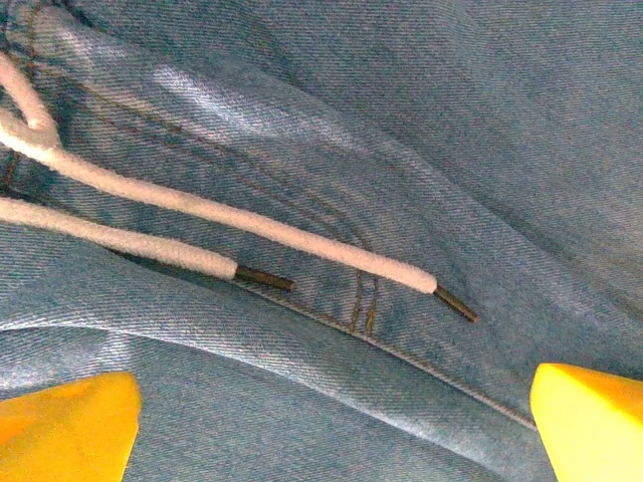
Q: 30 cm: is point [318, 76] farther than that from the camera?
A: no
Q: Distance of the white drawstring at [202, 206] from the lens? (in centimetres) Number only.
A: 13.4
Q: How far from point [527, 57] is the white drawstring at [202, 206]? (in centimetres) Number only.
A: 14.9
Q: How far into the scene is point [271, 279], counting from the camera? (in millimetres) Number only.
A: 139
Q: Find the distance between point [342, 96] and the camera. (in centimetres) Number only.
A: 15.4
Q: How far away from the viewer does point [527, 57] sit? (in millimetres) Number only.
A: 167
